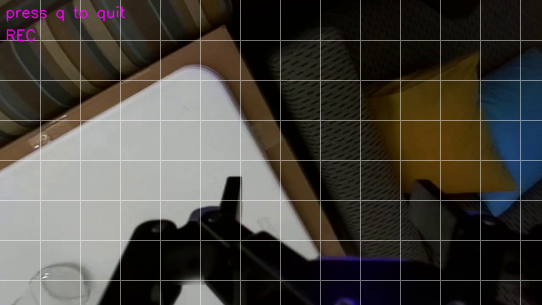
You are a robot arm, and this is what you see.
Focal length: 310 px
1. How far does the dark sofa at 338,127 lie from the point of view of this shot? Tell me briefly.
Around 21.2 inches.
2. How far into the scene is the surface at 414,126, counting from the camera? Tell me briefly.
The depth is 23.5 inches.
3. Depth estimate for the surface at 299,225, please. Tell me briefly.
It's 20.8 inches away.
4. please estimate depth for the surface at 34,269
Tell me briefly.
The camera is 19.8 inches from the surface at 34,269.
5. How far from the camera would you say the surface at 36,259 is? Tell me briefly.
I'd say 19.6 inches.
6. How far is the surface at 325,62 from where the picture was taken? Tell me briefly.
Roughly 19.9 inches.
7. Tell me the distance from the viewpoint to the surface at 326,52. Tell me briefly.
About 19.8 inches.
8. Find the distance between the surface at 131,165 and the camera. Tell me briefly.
Maybe 18.4 inches.
